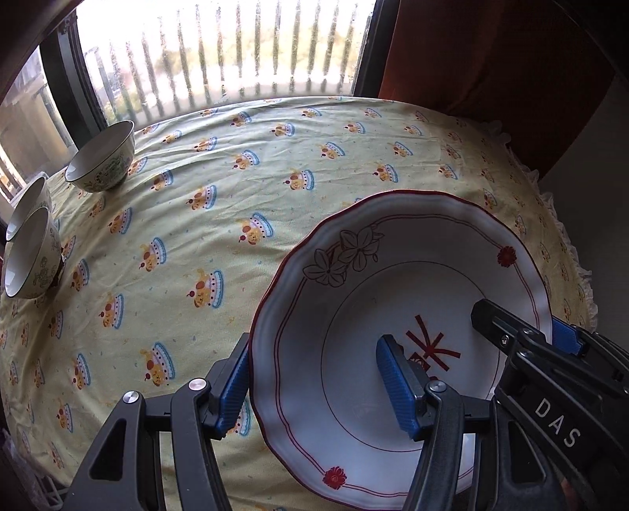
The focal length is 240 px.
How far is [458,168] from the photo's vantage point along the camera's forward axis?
32.0cm

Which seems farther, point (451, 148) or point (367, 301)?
point (451, 148)

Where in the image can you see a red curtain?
(491,59)

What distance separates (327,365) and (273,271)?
12.0 centimetres

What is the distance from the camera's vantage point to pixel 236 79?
4.402ft

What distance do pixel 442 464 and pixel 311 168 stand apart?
29.8cm

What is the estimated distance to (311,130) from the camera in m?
0.314

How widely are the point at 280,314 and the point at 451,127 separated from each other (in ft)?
1.734

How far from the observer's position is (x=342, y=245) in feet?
0.372

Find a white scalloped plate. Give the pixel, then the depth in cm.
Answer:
(354, 256), 11.7 cm

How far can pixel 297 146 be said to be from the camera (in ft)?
0.966

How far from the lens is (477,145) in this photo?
38.0 cm

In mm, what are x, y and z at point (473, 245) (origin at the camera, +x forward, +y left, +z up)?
(113, -86, 16)

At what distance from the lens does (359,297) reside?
123 millimetres

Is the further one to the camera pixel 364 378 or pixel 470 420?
pixel 364 378

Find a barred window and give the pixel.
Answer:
(236, 47)

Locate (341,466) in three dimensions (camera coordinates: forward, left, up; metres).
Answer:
(0.088, -0.011, -0.091)

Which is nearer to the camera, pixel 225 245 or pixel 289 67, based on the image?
pixel 225 245

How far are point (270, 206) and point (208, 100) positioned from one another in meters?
1.970

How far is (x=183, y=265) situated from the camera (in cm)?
21.0

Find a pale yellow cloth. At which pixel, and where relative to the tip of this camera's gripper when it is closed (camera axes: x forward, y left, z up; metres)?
(236, 177), offset (0.129, 0.095, 0.150)
